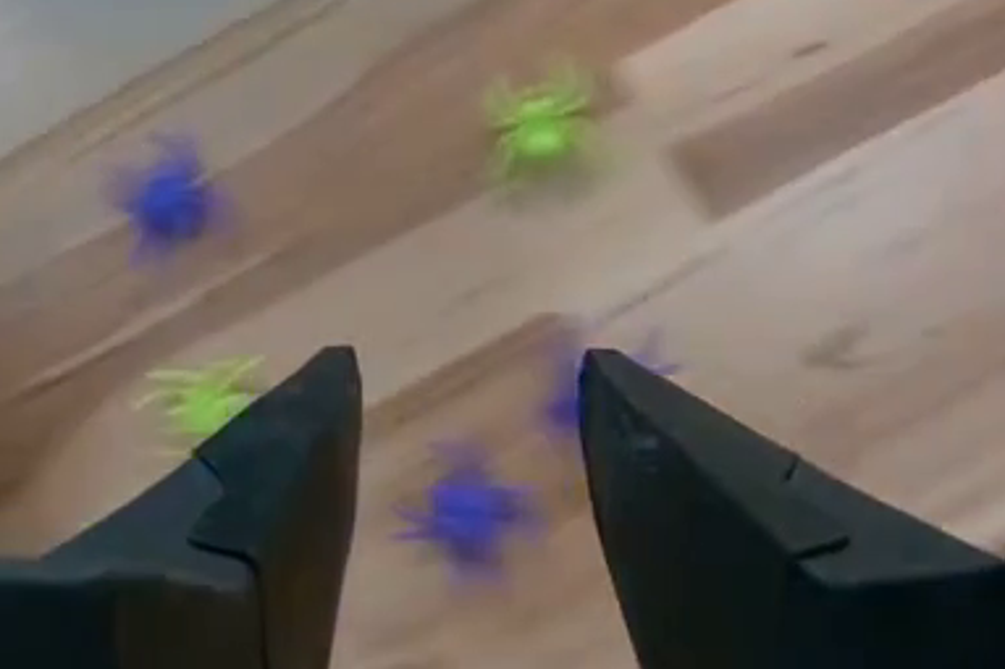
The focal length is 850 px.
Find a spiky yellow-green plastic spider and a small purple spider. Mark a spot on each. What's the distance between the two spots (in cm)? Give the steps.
Spiky yellow-green plastic spider: at (539, 116), depth ≈ 20.4 cm
Small purple spider: at (166, 198), depth ≈ 21.3 cm
Offset in the image plane ≈ 9.4 cm
Depth offset = 21.3 - 20.4 = 0.9 cm
Distance = √(offset in the image plane² + depth offset²) = √(9.4² + 0.9²) = 9.4 cm
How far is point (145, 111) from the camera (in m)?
0.216
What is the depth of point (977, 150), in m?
0.191
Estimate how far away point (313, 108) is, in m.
0.211
